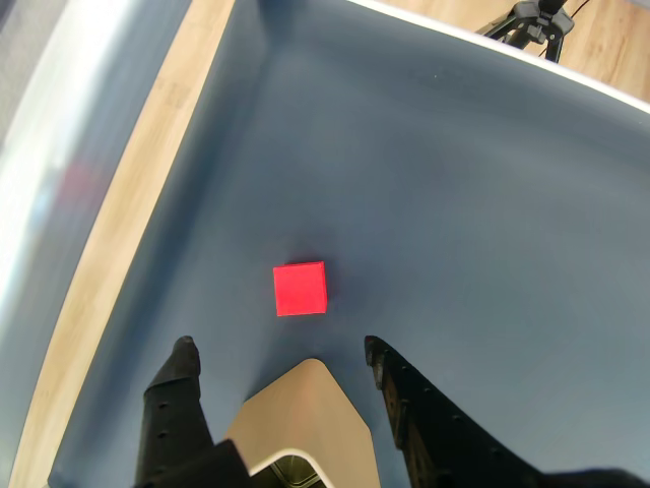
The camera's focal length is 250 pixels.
<question>At what distance from the camera does point (599, 460) appear?</question>
<answer>18.6cm</answer>
